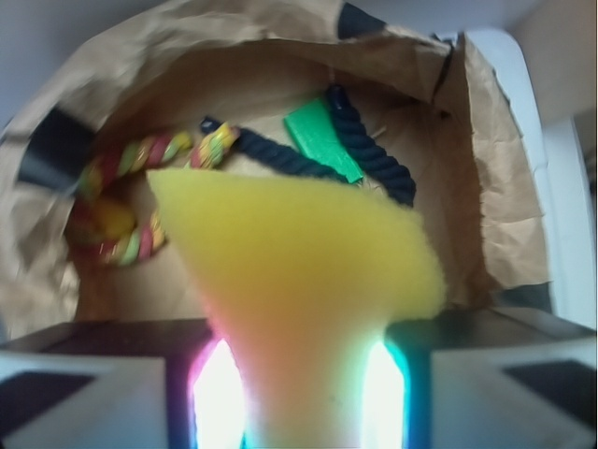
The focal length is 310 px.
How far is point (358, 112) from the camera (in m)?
0.183
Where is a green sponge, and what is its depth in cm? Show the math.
Position in the image: (323, 137)
Edge pixels: (300, 106), (336, 172)
Apparent size = √((336 − 300)² + (172 − 106)²) = 75 px
Actual size ≈ 4.5 cm
Depth = focal length × actual size / apparent size = 310 × 4.5 / 75 = 18.6 cm
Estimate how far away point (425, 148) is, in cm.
18.4
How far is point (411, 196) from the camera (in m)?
0.184
